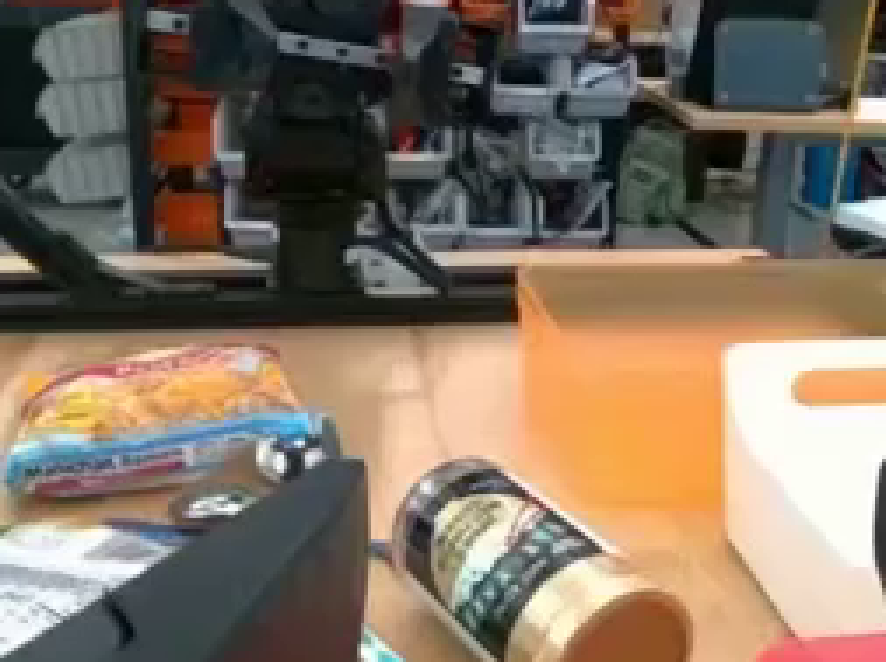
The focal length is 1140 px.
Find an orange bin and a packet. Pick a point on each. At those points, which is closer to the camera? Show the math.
Orange bin: pixel (625, 331), depth ≈ 68.7 cm
Packet: pixel (141, 422), depth ≈ 51.1 cm
Depths: 51.1 < 68.7
Closer: packet
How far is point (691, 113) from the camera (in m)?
2.349
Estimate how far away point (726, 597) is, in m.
0.456
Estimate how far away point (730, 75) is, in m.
2.365
